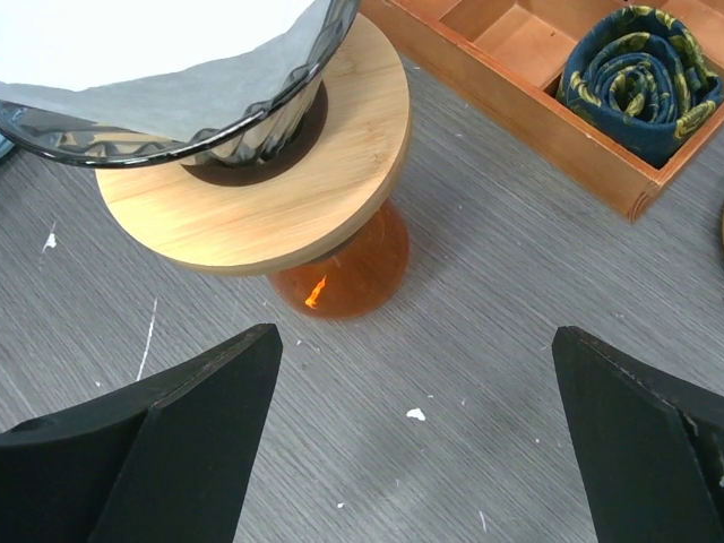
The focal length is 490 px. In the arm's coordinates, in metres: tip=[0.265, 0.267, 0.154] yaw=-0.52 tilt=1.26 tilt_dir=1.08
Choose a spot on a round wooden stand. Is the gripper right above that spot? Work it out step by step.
Round wooden stand: pixel (307, 226)
Going straight down, the gripper lands at: (438, 400)
Gap right in the image: about -0.034 m
Gap up in the image: about 0.038 m
Image right, in the arm's axes = (cos(yaw), sin(yaw)) = (cos(-0.52), sin(-0.52)) = (0.868, -0.497)
Image up, in the arm's axes = (-sin(yaw), cos(yaw)) = (0.497, 0.868)
Move = gap right * image right + gap up * image up = -0.034 * (0.868, -0.497) + 0.038 * (0.497, 0.868) = (-0.011, 0.050) m
New position = tip + move = (0.265, 0.267) + (-0.011, 0.050) = (0.254, 0.317) m
Length of the move = sqrt((-0.011)^2 + 0.050^2) = 0.051 m
Lined up (within 0.02 m)? 0.051 >= 0.02, so no
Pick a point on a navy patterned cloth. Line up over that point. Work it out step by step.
Navy patterned cloth: pixel (639, 85)
Going straight down, the gripper lands at: (438, 400)
Gap right in the image: about 0.125 m
Gap up in the image: about 0.173 m
Image right, in the arm's axes = (cos(yaw), sin(yaw)) = (cos(-0.52), sin(-0.52)) = (0.868, -0.497)
Image up, in the arm's axes = (-sin(yaw), cos(yaw)) = (0.497, 0.868)
Move = gap right * image right + gap up * image up = 0.125 * (0.868, -0.497) + 0.173 * (0.497, 0.868) = (0.194, 0.088) m
New position = tip + move = (0.265, 0.267) + (0.194, 0.088) = (0.459, 0.355) m
Length of the move = sqrt(0.194^2 + 0.088^2) = 0.213 m
Already lined up (within 0.02 m)? 0.213 >= 0.02, so no
